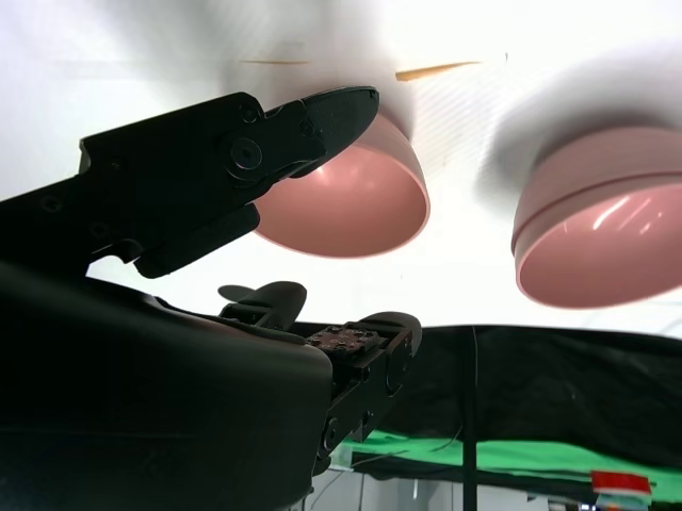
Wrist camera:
**Question:** What's the straight distance from the spot at pixel (558, 29) over to the spot at pixel (205, 146)?
(1) 5.5 inches
(2) 7.8 inches
**Answer:** (2)

**Question:** Give the 3D distance separating the spot at pixel (470, 95) and the spot at pixel (440, 143).
(1) 1.6 inches
(2) 6.0 inches
(3) 3.1 inches
**Answer:** (1)

**Question:** does the camera sit more than 6 inches from the spot at pixel (205, 146)
(1) No
(2) Yes
**Answer:** (1)

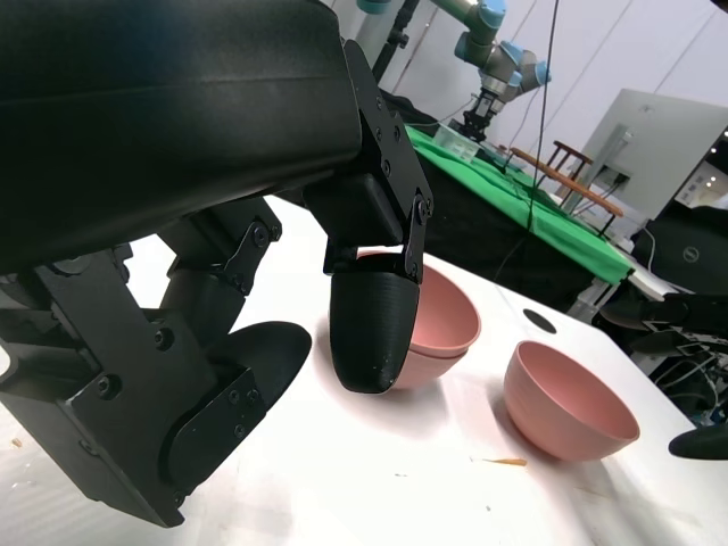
**Question:** What's the straight distance from the spot at pixel (613, 183) over to the spot at pixel (371, 513)?
(1) 68.5 inches
(2) 43.7 inches
(3) 27.8 inches
(4) 107.5 inches
**Answer:** (1)

**Question:** Give the 3D distance separating the spot at pixel (303, 425) and the spot at pixel (471, 468).
(1) 5.1 inches
(2) 2.5 inches
**Answer:** (1)

**Question:** does the camera sit more than 6 inches from the spot at pixel (303, 425)
(1) Yes
(2) No
**Answer:** (1)

